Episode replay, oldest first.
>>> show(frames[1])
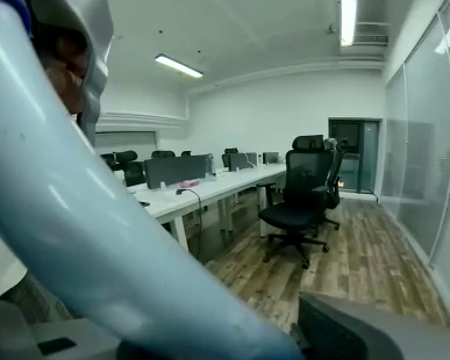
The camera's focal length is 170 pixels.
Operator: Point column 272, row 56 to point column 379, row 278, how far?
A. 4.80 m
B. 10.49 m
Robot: A.
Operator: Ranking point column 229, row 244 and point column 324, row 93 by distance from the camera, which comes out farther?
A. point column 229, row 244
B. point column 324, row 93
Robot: B.
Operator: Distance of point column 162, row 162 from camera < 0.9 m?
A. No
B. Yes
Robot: A.
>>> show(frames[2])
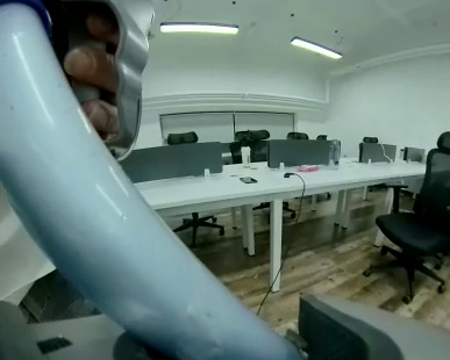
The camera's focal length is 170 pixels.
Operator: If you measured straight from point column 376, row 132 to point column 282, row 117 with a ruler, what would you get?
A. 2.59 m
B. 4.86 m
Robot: A.
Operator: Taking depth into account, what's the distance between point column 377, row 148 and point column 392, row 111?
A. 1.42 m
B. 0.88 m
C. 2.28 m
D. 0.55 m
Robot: C.
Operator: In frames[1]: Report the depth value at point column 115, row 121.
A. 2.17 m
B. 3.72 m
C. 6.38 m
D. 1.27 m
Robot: B.
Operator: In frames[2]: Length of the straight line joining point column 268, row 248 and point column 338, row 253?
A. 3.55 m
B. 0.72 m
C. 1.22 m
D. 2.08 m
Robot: B.
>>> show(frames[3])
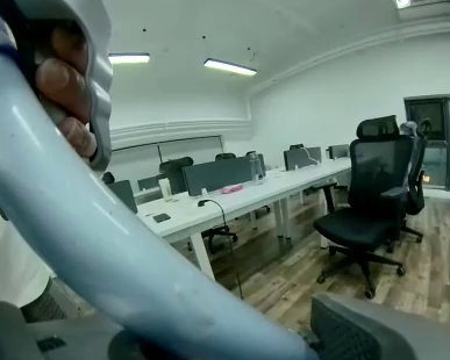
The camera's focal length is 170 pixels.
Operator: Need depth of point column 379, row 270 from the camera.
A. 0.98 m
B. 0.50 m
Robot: A.
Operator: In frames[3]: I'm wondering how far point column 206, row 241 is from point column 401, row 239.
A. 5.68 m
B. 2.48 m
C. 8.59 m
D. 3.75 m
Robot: B.
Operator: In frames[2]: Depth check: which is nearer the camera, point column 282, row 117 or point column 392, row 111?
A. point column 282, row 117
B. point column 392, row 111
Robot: B.
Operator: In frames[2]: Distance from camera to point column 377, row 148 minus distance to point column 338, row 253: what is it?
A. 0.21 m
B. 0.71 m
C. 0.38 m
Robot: C.
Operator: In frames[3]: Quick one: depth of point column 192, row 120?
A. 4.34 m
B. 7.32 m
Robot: A.
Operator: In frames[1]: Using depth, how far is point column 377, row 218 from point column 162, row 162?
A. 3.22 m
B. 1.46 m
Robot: A.
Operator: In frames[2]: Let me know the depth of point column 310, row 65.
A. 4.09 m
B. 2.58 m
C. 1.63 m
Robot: A.
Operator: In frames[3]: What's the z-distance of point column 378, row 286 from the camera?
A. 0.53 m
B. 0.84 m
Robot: B.
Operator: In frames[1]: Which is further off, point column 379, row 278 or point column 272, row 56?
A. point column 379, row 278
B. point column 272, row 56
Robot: B.
